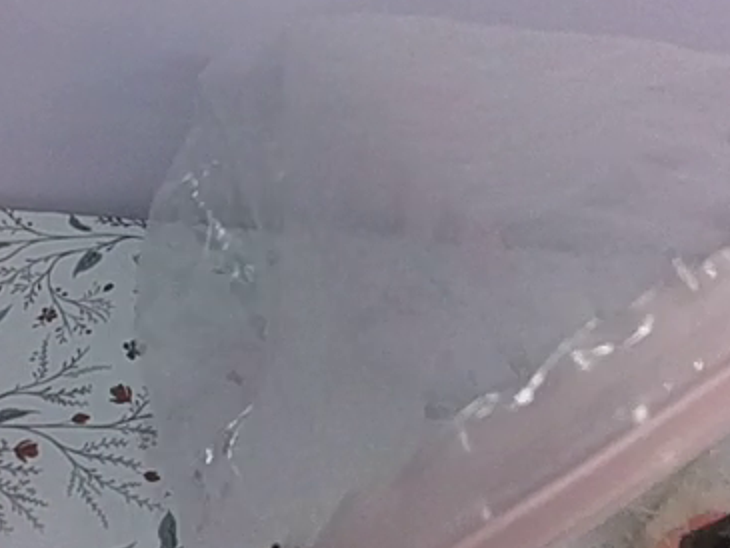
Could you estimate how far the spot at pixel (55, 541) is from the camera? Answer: 0.34 meters.
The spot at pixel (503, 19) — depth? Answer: 0.50 meters.
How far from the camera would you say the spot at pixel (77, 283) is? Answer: 0.48 meters.
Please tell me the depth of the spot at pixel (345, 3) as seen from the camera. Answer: 0.47 meters.
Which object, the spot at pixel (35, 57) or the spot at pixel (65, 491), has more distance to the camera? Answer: The spot at pixel (35, 57).
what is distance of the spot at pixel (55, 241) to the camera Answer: 0.50 meters.
